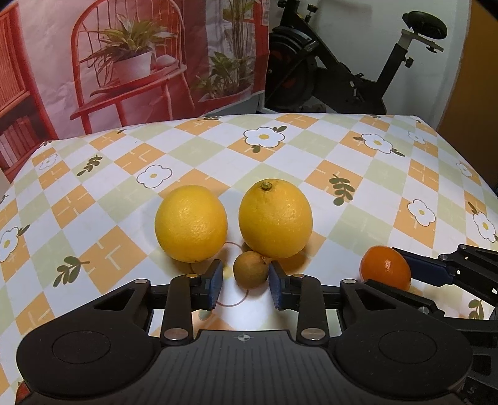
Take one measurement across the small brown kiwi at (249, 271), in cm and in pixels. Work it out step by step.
Real size ≈ 2.7 cm
Endpoints: (241, 287), (260, 254)
Size in pixels = √((260 − 241)² + (287 − 254)²) = 38 px
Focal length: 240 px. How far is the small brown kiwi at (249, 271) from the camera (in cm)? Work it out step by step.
Distance from the camera = focal length × real size ÷ size in pixels = 240 × 2.7 ÷ 38 = 17.1 cm
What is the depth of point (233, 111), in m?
1.05
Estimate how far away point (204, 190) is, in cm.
17.0
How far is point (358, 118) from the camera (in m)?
0.37
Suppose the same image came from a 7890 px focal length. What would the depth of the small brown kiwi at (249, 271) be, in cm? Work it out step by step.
Distance from the camera = focal length × real size ÷ size in pixels = 7890 × 2.7 ÷ 38 = 560.6 cm
